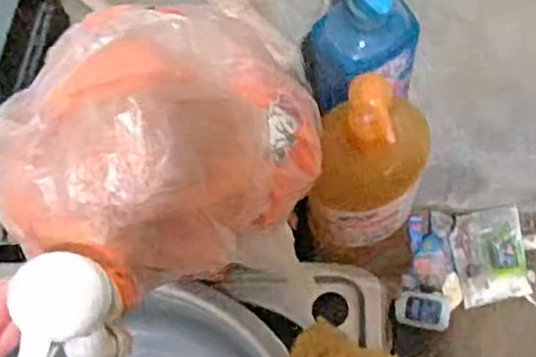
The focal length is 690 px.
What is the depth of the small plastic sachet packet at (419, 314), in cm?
127.0
